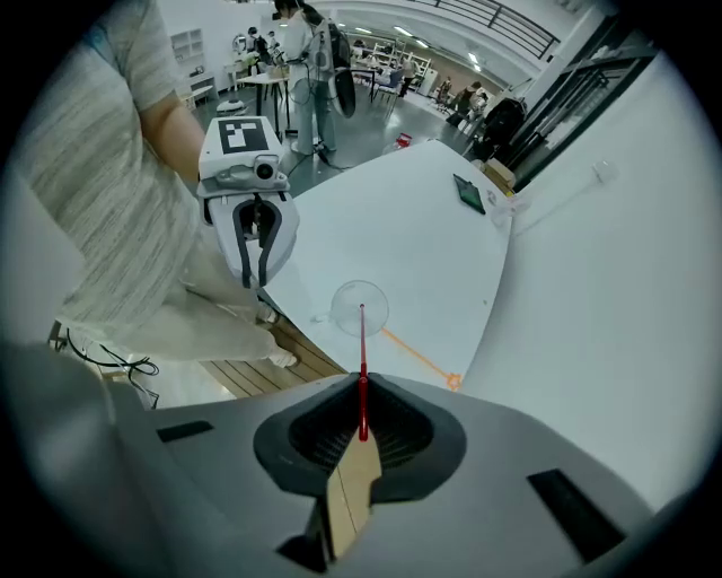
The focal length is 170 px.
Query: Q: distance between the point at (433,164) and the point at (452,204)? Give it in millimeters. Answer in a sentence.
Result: A string stretched from the point at (433,164) to the point at (452,204) would measure 263 mm.
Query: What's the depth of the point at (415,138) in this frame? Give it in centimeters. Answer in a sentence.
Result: The point at (415,138) sits 225.1 cm from the camera.
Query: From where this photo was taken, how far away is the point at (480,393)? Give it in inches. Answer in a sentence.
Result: The point at (480,393) is at a depth of 16.4 in.
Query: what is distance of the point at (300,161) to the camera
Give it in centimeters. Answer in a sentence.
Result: The camera is separated from the point at (300,161) by 146.7 cm.
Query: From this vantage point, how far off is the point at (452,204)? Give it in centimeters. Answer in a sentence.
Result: From where the picture was taken, the point at (452,204) is about 56.1 cm away.
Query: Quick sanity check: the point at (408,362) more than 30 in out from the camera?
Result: No
